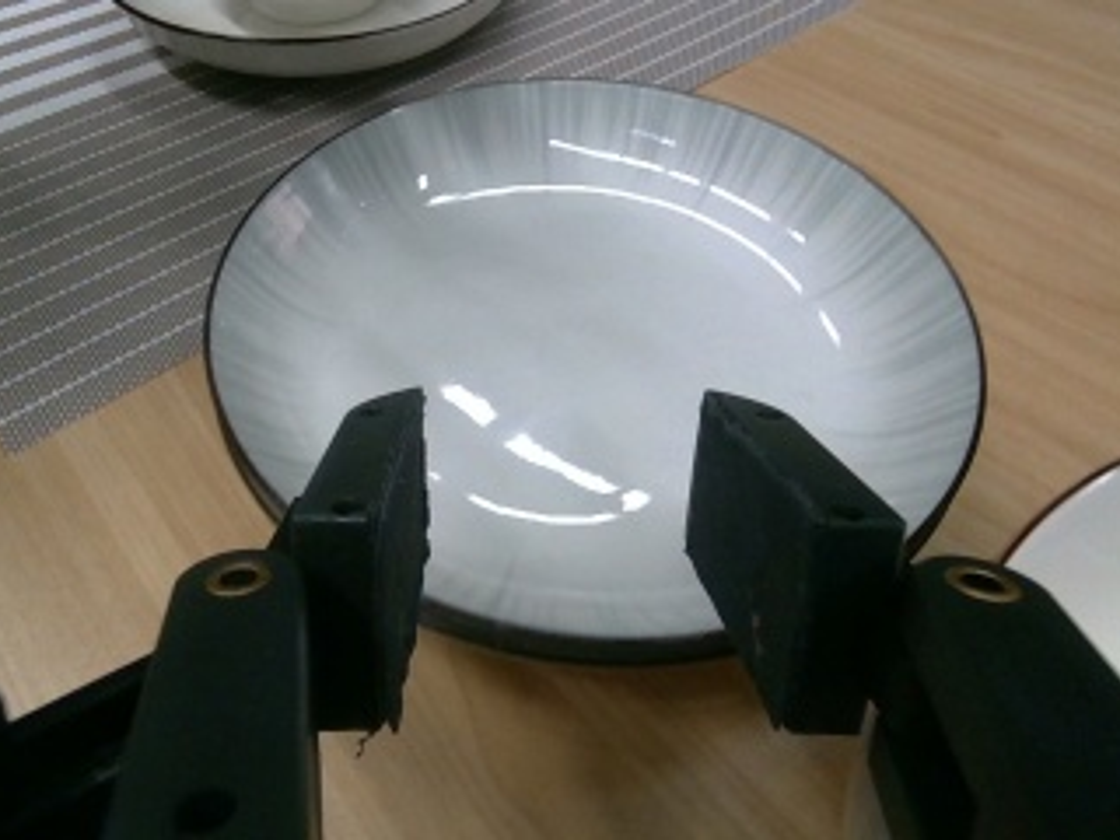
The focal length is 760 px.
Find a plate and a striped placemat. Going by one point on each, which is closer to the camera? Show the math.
Plate: at (572, 253), depth ≈ 22.7 cm
Striped placemat: at (68, 159), depth ≈ 27.8 cm
Compare the depths: 22.7 < 27.8
Closer: plate
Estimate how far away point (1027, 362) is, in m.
0.218
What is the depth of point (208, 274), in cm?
24.0
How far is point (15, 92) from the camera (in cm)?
30.5
